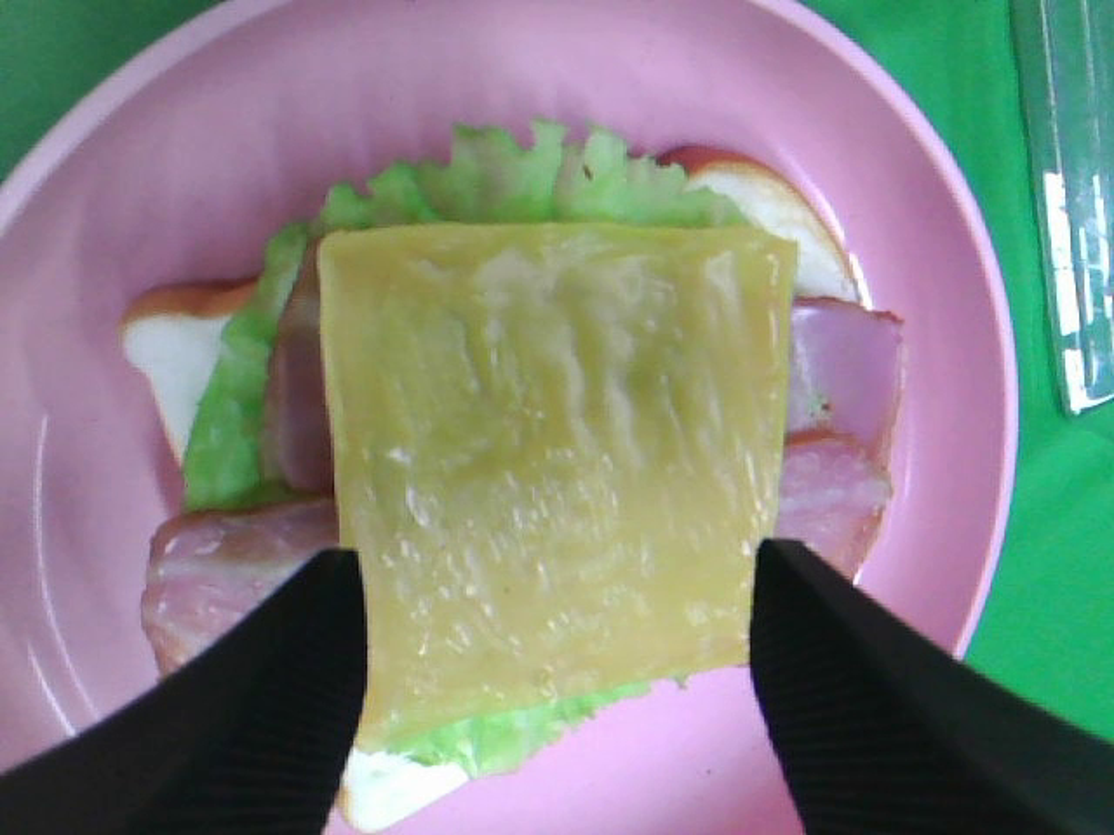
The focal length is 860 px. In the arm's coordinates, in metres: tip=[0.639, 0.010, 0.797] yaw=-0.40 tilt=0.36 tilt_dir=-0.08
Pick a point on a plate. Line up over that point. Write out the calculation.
Plate: pixel (214, 140)
Spot straight below the gripper: (504, 538)
Error right in the picture ≈ -0.039 m
Error up in the picture ≈ 0.063 m
Picture right, in the arm's axes = (cos(yaw), sin(yaw)) = (cos(-0.40), sin(-0.40)) = (0.921, -0.389)
Picture up, in the arm's axes = (-sin(yaw), cos(yaw)) = (0.389, 0.921)
Move = error right × picture right + error up × picture up = -0.039 × (0.921, -0.389) + 0.063 × (0.389, 0.921) = (-0.011, 0.073) m
Target = tip + move = (0.639, 0.010) + (-0.011, 0.073) = (0.628, 0.083) m
Distance to move = √((-0.011)² + 0.073²) = 0.074 m
Lined up already (within 0.02 m)? 0.074 ≥ 0.02, so no
